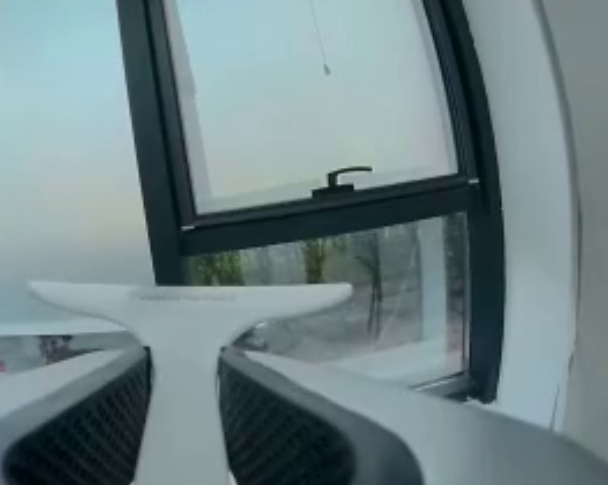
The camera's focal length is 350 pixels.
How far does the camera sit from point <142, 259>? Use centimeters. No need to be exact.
About 90cm
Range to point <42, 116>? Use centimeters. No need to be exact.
About 78cm
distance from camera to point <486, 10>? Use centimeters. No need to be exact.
About 82cm
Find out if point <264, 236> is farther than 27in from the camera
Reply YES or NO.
YES
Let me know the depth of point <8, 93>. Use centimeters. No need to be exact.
About 74cm
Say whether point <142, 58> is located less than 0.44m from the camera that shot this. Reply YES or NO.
NO
